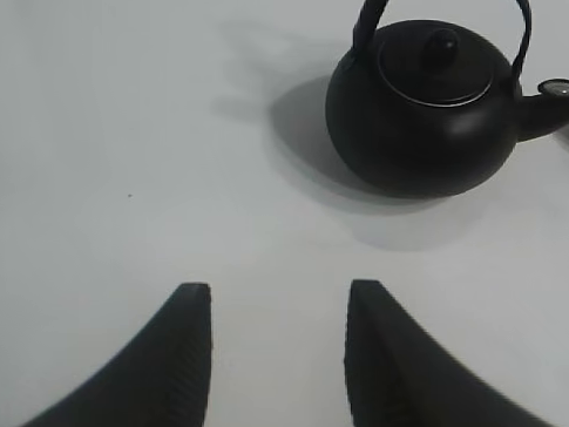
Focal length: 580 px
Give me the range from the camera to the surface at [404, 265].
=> 37.2 cm
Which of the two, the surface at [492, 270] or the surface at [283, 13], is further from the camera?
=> The surface at [283, 13]
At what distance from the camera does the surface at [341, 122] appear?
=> 35.6 cm
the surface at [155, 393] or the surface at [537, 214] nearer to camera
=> The surface at [155, 393]
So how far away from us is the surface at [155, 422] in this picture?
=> 7.2 cm
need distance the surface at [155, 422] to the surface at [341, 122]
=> 30.0 cm
